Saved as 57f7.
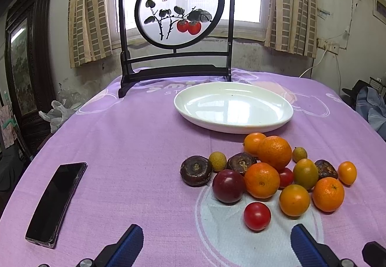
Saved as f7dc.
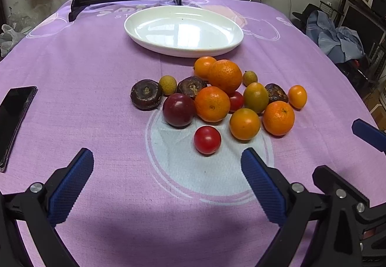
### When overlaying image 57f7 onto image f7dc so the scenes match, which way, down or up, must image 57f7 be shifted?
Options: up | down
up

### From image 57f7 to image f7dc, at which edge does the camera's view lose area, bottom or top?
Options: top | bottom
top

